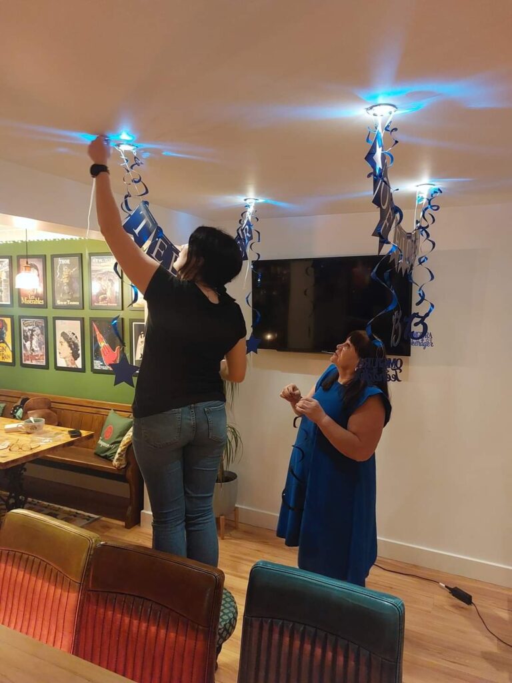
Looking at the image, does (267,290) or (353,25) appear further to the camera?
(267,290)

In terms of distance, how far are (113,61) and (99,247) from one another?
314 cm

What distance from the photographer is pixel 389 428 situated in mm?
3113

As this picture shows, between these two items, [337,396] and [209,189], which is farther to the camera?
[209,189]

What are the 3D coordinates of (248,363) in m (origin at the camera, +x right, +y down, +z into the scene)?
(-0.06, 0.17, 3.61)

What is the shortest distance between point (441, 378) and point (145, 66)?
2.50 meters

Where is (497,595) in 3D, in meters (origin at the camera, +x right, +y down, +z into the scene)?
(1.44, 1.51, 2.77)

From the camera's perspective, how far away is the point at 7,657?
1.04 meters

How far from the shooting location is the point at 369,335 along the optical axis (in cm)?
178

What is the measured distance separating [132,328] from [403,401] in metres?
2.33

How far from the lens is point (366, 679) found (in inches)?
40.7

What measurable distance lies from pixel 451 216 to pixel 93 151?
2.22 m

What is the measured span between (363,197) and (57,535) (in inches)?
88.1

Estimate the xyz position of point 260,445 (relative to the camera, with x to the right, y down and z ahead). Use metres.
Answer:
(0.03, 0.79, 3.54)

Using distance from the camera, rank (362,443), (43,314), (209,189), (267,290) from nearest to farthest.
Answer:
(362,443)
(209,189)
(267,290)
(43,314)

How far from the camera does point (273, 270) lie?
3.31 metres

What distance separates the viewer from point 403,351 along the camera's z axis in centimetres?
300

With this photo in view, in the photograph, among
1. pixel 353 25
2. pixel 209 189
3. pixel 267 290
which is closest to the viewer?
pixel 353 25

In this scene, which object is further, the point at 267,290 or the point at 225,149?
the point at 267,290

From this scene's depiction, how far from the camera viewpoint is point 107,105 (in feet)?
4.61

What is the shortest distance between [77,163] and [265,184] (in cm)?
89

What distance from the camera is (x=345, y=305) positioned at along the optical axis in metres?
3.08

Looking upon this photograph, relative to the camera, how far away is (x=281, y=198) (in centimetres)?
270
